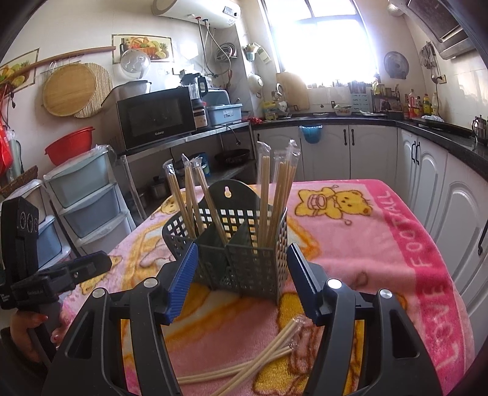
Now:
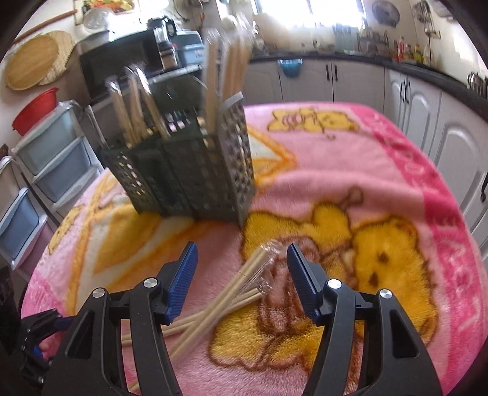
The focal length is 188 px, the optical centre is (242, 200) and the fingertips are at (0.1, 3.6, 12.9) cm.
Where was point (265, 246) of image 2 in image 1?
[295, 319]
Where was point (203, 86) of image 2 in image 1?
[257, 196]
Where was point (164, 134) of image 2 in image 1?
[219, 227]
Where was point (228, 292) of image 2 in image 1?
[269, 349]
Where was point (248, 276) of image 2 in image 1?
[283, 339]
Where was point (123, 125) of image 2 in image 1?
[180, 208]
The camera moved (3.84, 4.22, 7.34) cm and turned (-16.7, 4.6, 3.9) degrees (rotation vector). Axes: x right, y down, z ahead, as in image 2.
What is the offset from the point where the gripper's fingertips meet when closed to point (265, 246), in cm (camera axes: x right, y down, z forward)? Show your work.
Match in image 1: (295, 319)
Lens distortion: too large to triangulate
Estimated depth ≈ 16.3 cm
Right of the camera = (x − centre x) × depth ÷ focal length = (265 − 242) × 16.3 ÷ 188 = 2.0 cm
Down from the camera = (y − centre y) × depth ÷ focal length = (246 − 200) × 16.3 ÷ 188 = 4.0 cm
From the fingertips = (right, down, depth) − fingertips = (2.0, 4.0, 16.3) − (0.1, 3.6, 12.9) = (1.9, 0.4, 3.4) cm
Is that point where the fingertips would close? no
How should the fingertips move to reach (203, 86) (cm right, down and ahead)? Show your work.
Match in image 1: (257, 196)
Lens distortion: too large to triangulate
Estimated depth ≈ 16.9 cm
Right of the camera ≈ -4.1 cm
Down from the camera ≈ -12.1 cm
From the fingertips = (right, down, depth) − fingertips = (-4.1, -12.1, 16.9) − (0.1, 3.6, 12.9) = (-4.2, -15.7, 4.0) cm
Is that point where the fingertips would close? no
